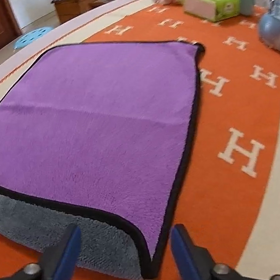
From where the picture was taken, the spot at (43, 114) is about 25 cm away.
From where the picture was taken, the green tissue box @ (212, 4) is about 40 cm away.
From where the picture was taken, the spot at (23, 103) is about 27 cm away.
